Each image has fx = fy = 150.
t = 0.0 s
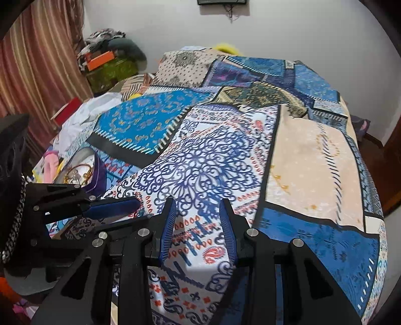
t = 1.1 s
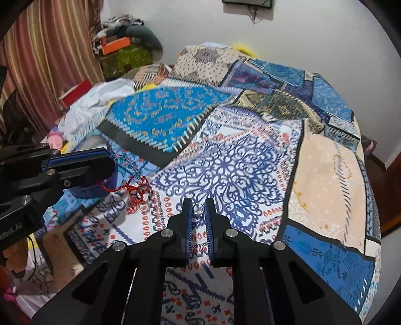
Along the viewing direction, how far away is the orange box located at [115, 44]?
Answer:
977 mm
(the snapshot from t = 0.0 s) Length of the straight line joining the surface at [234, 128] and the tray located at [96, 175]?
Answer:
201 mm
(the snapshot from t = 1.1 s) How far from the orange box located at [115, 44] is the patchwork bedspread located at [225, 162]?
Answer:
1604 mm
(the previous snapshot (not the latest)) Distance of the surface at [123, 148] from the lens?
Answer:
264 mm
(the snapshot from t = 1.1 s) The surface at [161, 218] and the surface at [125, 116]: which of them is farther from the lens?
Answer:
the surface at [125, 116]
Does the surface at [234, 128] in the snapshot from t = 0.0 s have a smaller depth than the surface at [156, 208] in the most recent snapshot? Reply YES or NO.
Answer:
NO
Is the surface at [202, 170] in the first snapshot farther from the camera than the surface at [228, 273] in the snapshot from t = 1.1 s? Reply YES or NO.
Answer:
YES
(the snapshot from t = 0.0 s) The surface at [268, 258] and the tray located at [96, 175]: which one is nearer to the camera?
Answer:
the surface at [268, 258]
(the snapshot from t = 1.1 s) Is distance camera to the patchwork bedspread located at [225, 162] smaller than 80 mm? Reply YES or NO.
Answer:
NO
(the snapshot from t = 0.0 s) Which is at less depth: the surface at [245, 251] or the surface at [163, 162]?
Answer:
the surface at [245, 251]
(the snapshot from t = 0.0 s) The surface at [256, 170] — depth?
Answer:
161 mm
